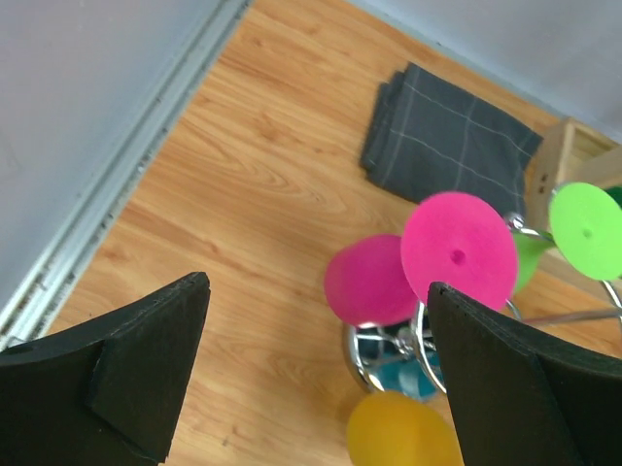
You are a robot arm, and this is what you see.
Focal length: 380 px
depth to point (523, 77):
0.637 m
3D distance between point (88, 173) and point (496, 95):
0.617 m
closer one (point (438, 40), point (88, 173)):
point (88, 173)
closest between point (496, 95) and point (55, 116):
point (55, 116)
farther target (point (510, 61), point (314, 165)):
point (510, 61)
